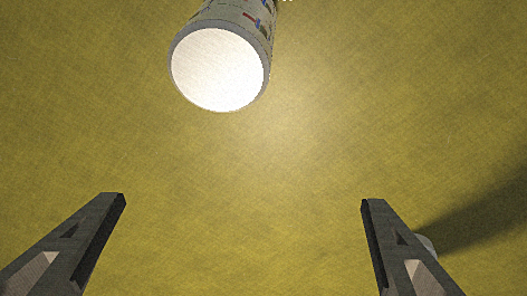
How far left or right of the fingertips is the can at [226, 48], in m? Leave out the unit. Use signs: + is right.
-0.025

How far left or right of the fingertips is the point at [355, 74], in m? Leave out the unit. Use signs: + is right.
0.083

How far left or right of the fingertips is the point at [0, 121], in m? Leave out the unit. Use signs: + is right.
-0.319

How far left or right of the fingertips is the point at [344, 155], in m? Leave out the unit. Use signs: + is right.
0.081

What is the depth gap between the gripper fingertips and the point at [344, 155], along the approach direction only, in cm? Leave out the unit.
24.6

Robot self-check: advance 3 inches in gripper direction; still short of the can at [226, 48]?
Yes.

